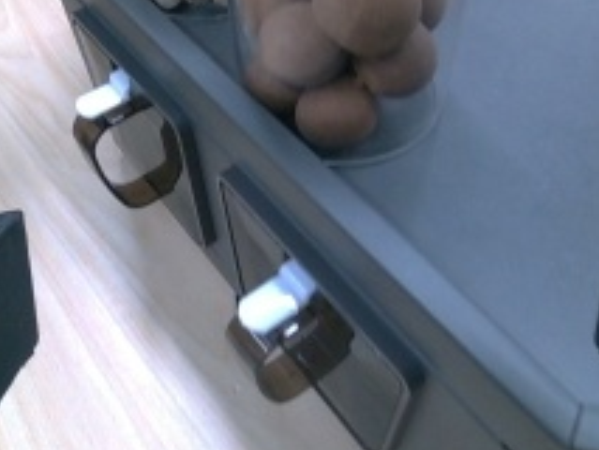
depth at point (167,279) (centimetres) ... 29
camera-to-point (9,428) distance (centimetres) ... 25
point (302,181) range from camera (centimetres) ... 15
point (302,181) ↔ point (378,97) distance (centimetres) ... 3
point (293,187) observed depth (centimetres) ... 15
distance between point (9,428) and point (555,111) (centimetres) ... 24
